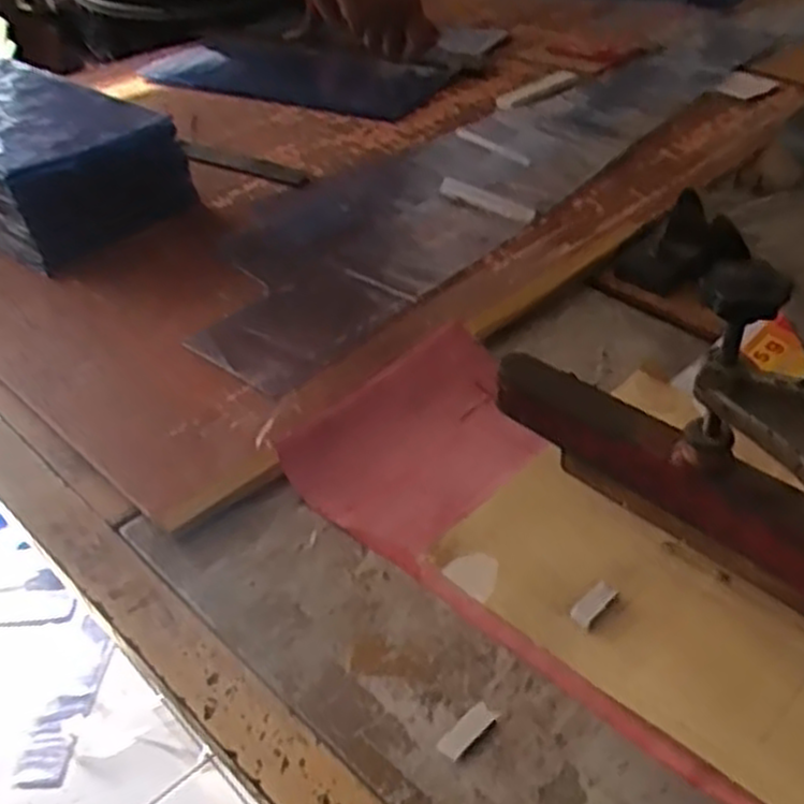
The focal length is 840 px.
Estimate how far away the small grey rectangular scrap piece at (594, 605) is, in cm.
44.4
